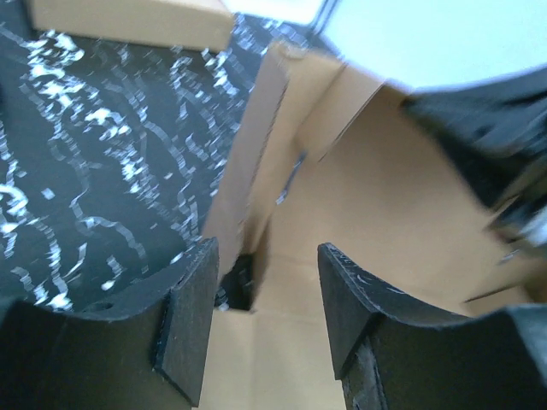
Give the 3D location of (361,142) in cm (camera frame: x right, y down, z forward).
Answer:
(6.4, -4.9, 24.8)

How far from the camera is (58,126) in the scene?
0.31 metres

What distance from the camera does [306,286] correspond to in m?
0.31

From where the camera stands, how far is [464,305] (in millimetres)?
385

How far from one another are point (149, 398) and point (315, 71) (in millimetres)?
196

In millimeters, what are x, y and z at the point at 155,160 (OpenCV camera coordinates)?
(-121, -49, 338)

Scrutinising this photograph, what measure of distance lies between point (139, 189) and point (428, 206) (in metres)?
0.26

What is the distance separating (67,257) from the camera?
0.24 m

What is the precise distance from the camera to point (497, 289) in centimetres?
38.5

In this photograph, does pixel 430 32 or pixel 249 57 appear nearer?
pixel 249 57

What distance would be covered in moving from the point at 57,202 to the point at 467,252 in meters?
0.38

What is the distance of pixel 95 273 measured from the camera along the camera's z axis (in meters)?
0.24

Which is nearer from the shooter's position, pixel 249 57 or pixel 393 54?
pixel 249 57

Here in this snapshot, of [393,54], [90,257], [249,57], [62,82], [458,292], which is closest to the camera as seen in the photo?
[90,257]

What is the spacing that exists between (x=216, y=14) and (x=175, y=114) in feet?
0.65

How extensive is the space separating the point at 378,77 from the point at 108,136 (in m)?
0.27

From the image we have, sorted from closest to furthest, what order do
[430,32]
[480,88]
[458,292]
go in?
[480,88] < [458,292] < [430,32]

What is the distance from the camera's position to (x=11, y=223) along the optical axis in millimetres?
242

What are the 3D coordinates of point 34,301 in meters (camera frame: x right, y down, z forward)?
(-0.158, 0.061, 0.217)

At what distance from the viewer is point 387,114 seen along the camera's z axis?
0.23 m

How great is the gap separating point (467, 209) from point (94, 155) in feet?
1.14

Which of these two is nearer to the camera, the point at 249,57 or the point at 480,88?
the point at 480,88

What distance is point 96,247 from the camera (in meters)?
0.26
